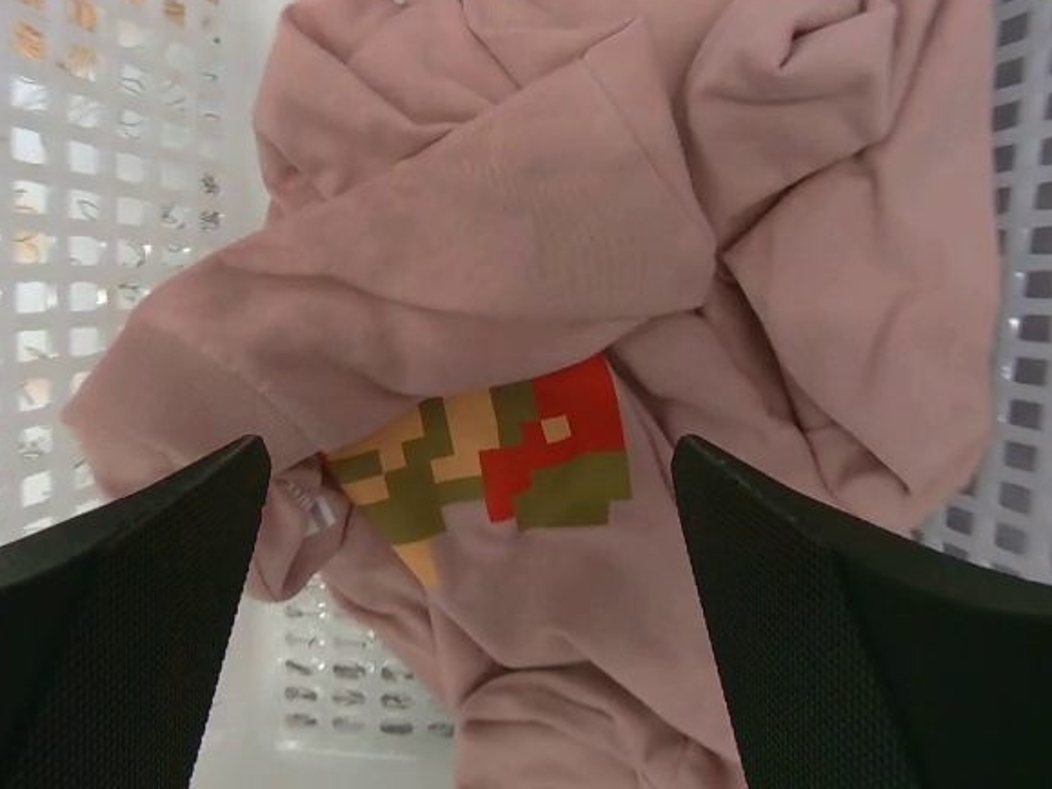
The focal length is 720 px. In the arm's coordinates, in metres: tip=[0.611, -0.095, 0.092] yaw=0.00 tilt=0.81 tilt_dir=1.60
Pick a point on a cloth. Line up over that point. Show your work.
Cloth: pixel (638, 189)
Where the gripper would land: (475, 419)
Gap right in the image ≈ 0.037 m
Gap up in the image ≈ 0.056 m
Image right, in the arm's axes = (cos(yaw), sin(yaw)) = (cos(0.00), sin(0.00)) = (1.000, 0.000)
Image up, in the arm's axes = (-sin(yaw), cos(yaw)) = (0.000, 1.000)
Move = gap right × image right + gap up × image up = 0.037 × (1.000, 0.000) + 0.056 × (0.000, 1.000) = (0.037, 0.056) m
Target = tip + move = (0.611, -0.095) + (0.037, 0.056) = (0.648, -0.039) m
Distance to move = √(0.037² + 0.056²) = 0.067 m
Lined up before the move (within 0.02 m)? 0.067 ≥ 0.02, so no
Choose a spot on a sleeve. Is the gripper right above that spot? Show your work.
Sleeve: pixel (840, 80)
Where the gripper would land: (475, 419)
Gap right in the image ≈ 0.077 m
Gap up in the image ≈ 0.077 m
Image right, in the arm's axes = (cos(yaw), sin(yaw)) = (cos(0.00), sin(0.00)) = (1.000, 0.000)
Image up, in the arm's axes = (-sin(yaw), cos(yaw)) = (0.000, 1.000)
Move = gap right × image right + gap up × image up = 0.077 × (1.000, 0.000) + 0.077 × (0.000, 1.000) = (0.077, 0.077) m
Target = tip + move = (0.611, -0.095) + (0.077, 0.077) = (0.688, -0.018) m
Distance to move = √(0.077² + 0.077²) = 0.109 m
Lined up (within 0.02 m)? 0.109 ≥ 0.02, so no
